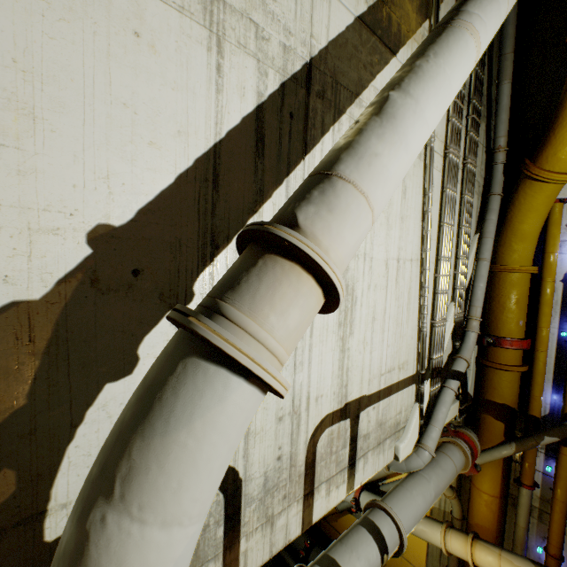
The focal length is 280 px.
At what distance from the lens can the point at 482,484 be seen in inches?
261

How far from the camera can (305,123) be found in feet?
9.41

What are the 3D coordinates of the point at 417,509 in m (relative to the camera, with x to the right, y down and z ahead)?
(1.94, 3.27, 4.10)

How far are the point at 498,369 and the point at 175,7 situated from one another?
26.6 feet

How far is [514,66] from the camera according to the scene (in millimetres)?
6324

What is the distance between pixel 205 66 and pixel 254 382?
2.35 meters

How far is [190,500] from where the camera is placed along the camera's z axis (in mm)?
1009

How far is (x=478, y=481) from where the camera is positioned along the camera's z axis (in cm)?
669

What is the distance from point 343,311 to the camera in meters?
3.52

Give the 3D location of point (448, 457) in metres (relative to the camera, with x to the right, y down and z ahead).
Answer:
(2.99, 3.15, 5.12)

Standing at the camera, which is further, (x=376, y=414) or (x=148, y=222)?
(x=376, y=414)

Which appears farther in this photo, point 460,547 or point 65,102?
point 460,547

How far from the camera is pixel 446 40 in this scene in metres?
2.15

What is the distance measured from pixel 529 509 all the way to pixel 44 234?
32.1 feet

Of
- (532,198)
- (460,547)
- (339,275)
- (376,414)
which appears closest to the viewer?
(339,275)

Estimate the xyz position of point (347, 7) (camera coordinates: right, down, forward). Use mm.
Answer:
(711, -3055, 3139)

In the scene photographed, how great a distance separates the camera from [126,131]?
1865 mm

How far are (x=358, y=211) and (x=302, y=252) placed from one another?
0.47 m

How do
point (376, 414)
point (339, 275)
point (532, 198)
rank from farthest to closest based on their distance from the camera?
point (532, 198)
point (376, 414)
point (339, 275)

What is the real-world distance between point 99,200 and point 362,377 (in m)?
3.60

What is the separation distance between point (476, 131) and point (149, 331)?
6.82 m

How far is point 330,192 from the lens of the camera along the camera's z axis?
145 cm
